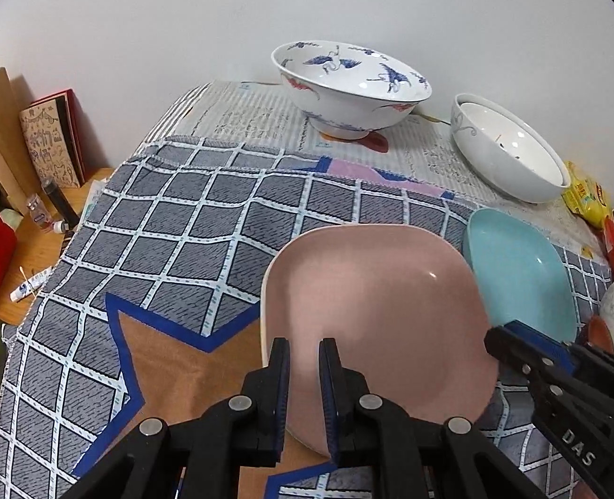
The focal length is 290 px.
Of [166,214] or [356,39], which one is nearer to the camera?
[166,214]

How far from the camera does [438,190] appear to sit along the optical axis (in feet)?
0.888

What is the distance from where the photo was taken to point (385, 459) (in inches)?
2.06

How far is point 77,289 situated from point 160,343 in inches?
3.22

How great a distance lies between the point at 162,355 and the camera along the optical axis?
0.473ft

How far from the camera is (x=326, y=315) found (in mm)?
173

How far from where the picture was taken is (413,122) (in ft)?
1.230

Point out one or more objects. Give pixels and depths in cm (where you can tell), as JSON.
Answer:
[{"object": "checked cloth", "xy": [193, 227], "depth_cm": 21.0}, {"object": "crane-pattern bowl", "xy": [350, 87]}]

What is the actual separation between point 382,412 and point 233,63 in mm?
459

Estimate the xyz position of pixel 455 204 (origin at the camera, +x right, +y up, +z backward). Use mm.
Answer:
(145, 46, -256)

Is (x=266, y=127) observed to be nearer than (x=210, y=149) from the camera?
No

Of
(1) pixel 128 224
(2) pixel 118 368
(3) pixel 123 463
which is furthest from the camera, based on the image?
(1) pixel 128 224

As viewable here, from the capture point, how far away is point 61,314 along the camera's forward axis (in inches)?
5.50

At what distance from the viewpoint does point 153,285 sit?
0.169m

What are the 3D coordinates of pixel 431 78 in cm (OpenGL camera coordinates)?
(18.6, 26.1, -35.4)

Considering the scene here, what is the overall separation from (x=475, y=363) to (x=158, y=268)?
21.8 cm

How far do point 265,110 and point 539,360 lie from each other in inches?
14.43

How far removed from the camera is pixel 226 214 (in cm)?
22.0
